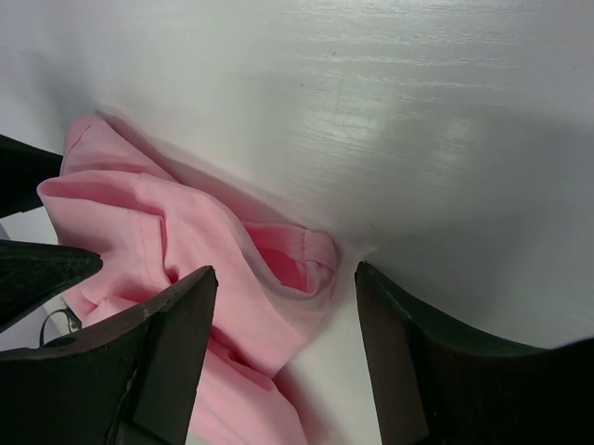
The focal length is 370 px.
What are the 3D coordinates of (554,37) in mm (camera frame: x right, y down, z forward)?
(55, -41, 78)

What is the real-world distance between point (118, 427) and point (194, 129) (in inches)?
5.11

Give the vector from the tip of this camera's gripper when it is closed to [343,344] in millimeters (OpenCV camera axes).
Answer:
(27, 40, 32)

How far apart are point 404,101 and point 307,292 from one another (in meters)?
0.083

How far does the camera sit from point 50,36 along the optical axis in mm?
205

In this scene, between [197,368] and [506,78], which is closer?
[506,78]

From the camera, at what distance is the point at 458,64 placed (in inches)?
3.61

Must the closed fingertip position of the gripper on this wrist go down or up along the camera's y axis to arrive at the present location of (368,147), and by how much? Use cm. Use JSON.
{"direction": "up", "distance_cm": 4.4}

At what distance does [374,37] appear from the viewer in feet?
0.330

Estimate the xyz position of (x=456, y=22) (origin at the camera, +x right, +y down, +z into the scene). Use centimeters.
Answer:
(3.8, -4.9, 8.7)

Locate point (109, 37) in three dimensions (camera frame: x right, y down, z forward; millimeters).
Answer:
(-91, -90, 173)

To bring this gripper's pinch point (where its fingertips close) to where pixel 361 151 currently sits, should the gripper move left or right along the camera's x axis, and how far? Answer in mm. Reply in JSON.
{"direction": "right", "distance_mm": 26}

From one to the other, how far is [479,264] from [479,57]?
6.1 cm

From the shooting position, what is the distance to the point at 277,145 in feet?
0.467

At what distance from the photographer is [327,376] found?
8.14 inches

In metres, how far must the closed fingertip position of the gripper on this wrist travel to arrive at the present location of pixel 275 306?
0.027

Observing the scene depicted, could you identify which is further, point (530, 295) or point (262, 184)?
point (262, 184)

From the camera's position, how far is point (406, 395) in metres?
0.082

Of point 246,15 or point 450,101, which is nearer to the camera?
point 450,101

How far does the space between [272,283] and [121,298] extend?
0.113 metres

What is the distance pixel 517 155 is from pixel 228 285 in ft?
0.444

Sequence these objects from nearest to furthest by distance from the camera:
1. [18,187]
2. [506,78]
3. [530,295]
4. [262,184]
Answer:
[506,78], [530,295], [262,184], [18,187]

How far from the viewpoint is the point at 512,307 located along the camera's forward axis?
0.116 metres

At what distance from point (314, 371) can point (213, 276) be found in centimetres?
10.2

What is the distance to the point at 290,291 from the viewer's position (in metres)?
0.157

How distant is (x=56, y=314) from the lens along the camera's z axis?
689 mm

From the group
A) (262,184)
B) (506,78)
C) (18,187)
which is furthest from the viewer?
(18,187)
